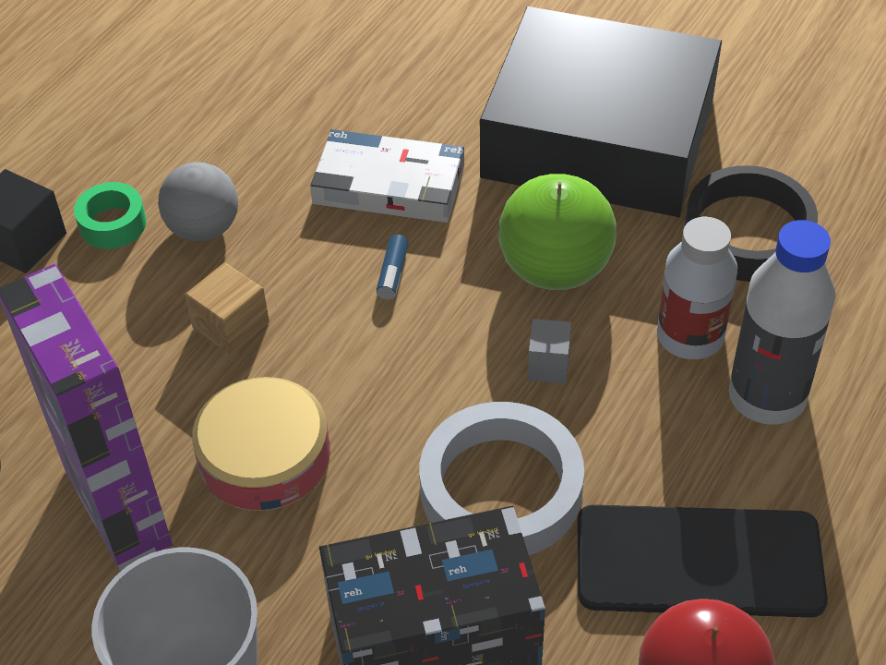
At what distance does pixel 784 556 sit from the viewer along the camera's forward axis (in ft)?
3.020

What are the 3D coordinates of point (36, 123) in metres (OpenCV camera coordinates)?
(-0.318, -0.163, 1.190)

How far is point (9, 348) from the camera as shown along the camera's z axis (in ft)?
3.435

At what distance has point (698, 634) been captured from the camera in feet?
2.697

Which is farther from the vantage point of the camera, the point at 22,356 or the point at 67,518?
the point at 67,518

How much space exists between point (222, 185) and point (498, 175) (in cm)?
20.5

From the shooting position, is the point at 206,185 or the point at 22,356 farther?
the point at 206,185

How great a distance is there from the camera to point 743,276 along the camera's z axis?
42.01 inches

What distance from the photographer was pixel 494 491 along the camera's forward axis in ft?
3.163

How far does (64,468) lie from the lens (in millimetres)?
983

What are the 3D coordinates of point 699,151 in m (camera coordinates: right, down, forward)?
(0.194, -0.137, 1.153)

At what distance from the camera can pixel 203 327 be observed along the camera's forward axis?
40.94 inches

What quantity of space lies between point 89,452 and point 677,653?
339 mm

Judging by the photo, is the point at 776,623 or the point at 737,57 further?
the point at 737,57

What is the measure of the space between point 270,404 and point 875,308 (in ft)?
1.382

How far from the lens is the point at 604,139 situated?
1078 millimetres

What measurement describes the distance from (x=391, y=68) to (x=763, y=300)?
1.409 ft
